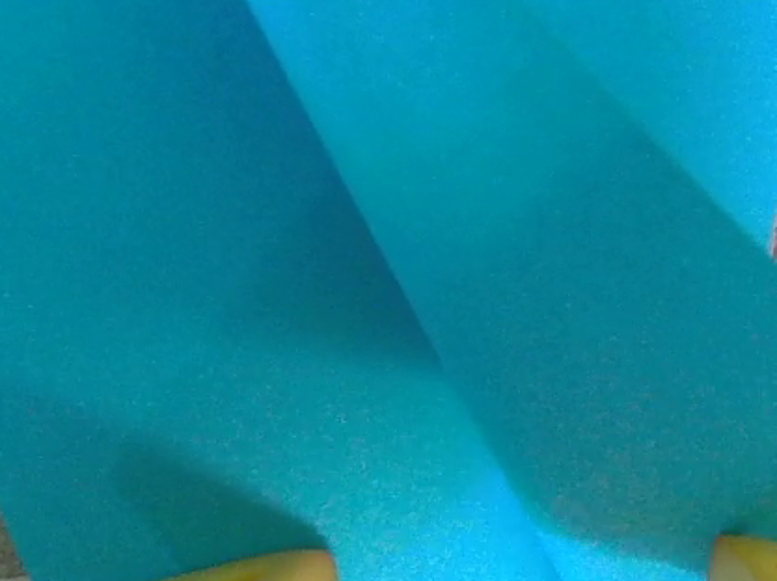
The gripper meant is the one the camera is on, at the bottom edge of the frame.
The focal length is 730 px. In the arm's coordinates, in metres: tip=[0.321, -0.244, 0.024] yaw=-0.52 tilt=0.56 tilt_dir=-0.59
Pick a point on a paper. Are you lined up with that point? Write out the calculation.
Paper: at (455, 229)
Spot straight below the gripper: (484, 547)
Offset right in the picture ≈ -0.002 m
Offset up in the picture ≈ 0.046 m
Picture right, in the arm's axes = (cos(yaw), sin(yaw)) = (cos(-0.52), sin(-0.52)) = (0.868, -0.497)
Picture up, in the arm's axes = (-sin(yaw), cos(yaw)) = (0.497, 0.868)
Move = offset right × picture right + offset up × picture up = -0.002 × (0.868, -0.497) + 0.046 × (0.497, 0.868) = (0.021, 0.041) m
Target = tip + move = (0.321, -0.244) + (0.021, 0.041) = (0.342, -0.203) m
Length of the move = √(0.021² + 0.041²) = 0.046 m
Lined up (within 0.02 m)? 0.046 ≥ 0.02, so no
